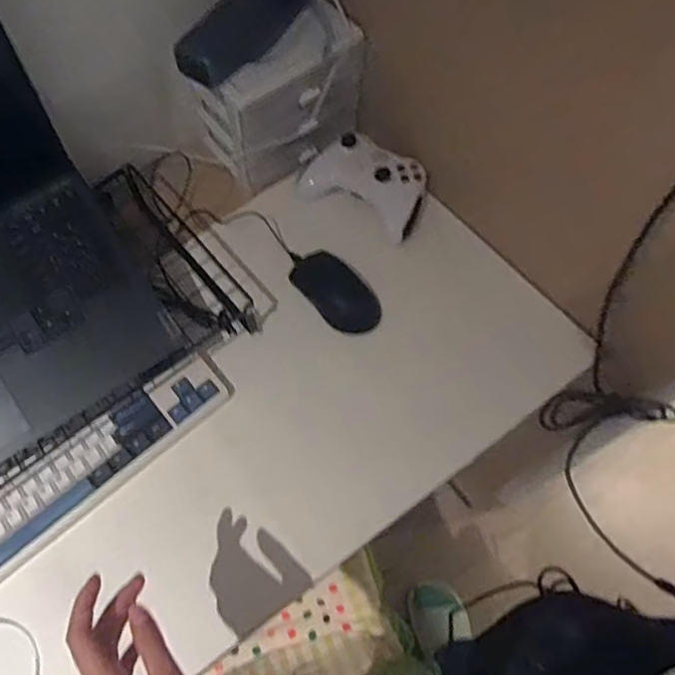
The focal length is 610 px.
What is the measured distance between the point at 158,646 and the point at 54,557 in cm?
26.7

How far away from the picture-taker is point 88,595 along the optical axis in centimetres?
37.4

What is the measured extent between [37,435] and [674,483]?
55.48 inches

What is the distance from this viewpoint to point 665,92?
20.74 inches

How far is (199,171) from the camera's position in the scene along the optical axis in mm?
752

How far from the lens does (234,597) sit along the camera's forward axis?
0.583 m

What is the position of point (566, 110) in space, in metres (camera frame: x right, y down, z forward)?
(0.204, -0.207, 0.588)

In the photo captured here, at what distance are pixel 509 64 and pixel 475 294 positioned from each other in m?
0.244

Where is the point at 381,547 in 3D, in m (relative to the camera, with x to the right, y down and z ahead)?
(0.091, 0.465, 1.400)

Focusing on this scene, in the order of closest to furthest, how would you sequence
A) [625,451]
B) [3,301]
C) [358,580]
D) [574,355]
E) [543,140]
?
1. [3,301]
2. [543,140]
3. [574,355]
4. [358,580]
5. [625,451]

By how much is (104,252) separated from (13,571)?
1.069 ft

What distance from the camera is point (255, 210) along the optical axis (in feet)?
2.434

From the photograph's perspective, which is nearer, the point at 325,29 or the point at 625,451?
the point at 325,29

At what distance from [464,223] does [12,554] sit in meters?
0.613

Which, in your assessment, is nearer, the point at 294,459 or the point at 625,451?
the point at 294,459

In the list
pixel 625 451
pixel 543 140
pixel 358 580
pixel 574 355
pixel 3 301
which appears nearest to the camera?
pixel 3 301

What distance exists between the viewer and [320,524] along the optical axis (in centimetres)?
63.0

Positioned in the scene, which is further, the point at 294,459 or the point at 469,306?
the point at 469,306

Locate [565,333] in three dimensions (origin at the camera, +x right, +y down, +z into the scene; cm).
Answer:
(24.1, -0.6, 70.5)

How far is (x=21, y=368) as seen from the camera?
561 millimetres

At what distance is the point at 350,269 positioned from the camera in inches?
28.80

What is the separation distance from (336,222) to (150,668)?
0.523 meters

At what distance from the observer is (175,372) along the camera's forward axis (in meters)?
0.645
